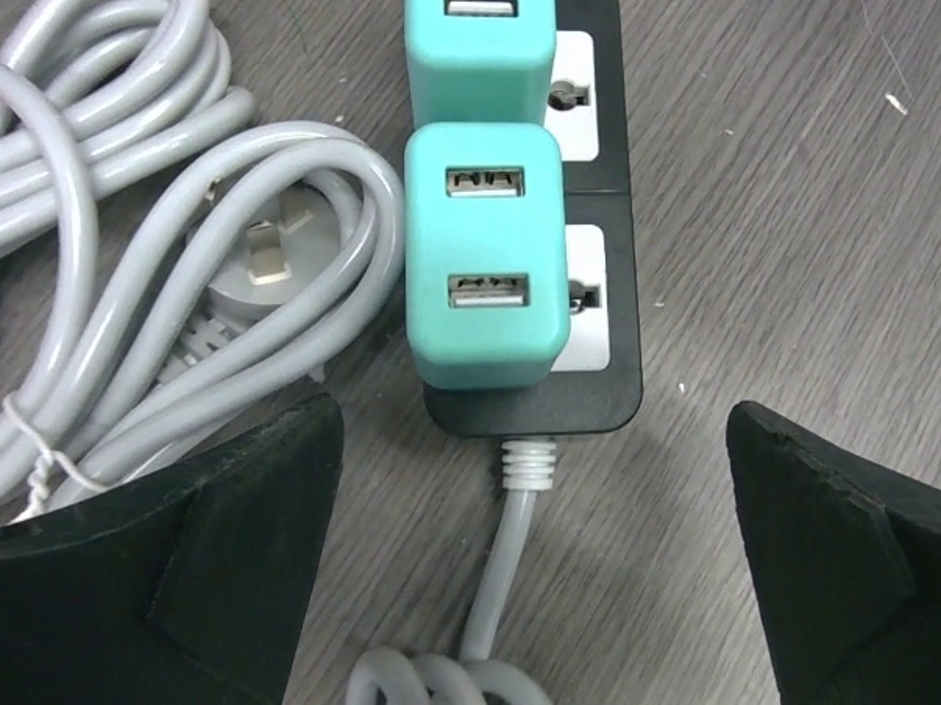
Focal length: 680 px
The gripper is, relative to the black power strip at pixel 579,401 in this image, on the left.
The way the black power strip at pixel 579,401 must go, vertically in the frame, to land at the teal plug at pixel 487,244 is up.
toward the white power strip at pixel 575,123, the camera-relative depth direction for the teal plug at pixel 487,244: farther
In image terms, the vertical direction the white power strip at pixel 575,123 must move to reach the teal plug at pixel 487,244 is down.
